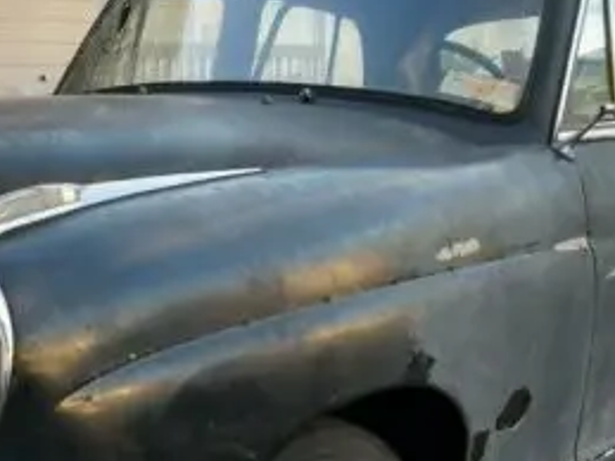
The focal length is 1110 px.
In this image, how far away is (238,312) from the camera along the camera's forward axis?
5.90ft

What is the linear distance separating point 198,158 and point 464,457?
841 mm

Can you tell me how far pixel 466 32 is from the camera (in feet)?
9.69

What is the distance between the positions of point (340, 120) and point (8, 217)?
1192 millimetres

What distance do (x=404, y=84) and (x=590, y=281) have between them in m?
0.66

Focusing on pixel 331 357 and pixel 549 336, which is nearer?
pixel 331 357

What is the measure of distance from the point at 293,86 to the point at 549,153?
696 millimetres

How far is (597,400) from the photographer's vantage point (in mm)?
2907

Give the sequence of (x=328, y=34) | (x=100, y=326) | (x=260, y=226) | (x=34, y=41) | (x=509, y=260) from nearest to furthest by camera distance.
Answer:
(x=100, y=326), (x=260, y=226), (x=509, y=260), (x=328, y=34), (x=34, y=41)

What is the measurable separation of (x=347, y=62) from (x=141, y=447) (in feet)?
5.32

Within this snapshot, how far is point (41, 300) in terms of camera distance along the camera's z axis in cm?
155

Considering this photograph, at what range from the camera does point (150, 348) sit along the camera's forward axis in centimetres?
165

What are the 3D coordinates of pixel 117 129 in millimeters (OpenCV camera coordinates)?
(-407, -217, 2383)

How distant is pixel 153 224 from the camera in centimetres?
179

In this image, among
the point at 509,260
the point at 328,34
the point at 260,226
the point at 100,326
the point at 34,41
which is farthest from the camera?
the point at 34,41

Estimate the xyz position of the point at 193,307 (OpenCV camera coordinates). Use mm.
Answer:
(-177, 120, 1727)

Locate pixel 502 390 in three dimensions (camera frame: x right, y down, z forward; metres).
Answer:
(0.41, 0.34, 2.45)

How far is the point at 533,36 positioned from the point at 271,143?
0.85 meters

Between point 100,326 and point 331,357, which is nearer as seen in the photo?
point 100,326

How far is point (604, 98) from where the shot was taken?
310 cm

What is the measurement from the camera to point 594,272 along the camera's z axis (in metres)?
2.78

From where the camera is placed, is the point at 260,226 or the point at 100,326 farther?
the point at 260,226

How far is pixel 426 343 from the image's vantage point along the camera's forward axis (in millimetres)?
2179
